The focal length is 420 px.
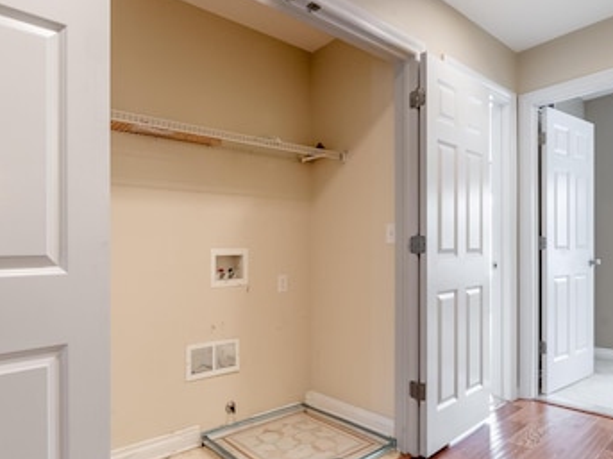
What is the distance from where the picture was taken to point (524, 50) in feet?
10.4

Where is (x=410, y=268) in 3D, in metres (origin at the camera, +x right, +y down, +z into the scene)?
(0.54, 0.22, 2.22)

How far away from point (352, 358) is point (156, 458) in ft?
4.13

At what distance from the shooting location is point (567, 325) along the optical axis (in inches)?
129

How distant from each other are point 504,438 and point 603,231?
2849mm

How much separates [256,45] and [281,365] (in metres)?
2.11

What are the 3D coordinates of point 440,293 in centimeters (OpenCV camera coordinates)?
(71, 36, 224)

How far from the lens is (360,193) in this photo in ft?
8.64

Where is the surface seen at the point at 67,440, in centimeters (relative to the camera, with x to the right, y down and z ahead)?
(-60, 53, 99)

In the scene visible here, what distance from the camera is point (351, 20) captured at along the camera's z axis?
6.44ft

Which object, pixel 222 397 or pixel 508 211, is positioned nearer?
pixel 222 397

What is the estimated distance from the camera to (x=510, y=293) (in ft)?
9.97

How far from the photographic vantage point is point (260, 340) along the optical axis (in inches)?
105

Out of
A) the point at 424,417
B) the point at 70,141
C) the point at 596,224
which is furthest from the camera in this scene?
the point at 596,224

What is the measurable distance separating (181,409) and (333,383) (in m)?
0.99

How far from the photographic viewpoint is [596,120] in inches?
171

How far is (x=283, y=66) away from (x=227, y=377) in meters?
2.08

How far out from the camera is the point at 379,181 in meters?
2.51

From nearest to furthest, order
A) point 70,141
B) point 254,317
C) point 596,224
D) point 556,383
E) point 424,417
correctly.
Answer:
point 70,141
point 424,417
point 254,317
point 556,383
point 596,224

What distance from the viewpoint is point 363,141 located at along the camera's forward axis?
2.63 meters

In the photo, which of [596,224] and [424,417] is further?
[596,224]

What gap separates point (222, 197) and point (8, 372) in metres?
1.72

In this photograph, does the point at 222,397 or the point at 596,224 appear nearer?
the point at 222,397
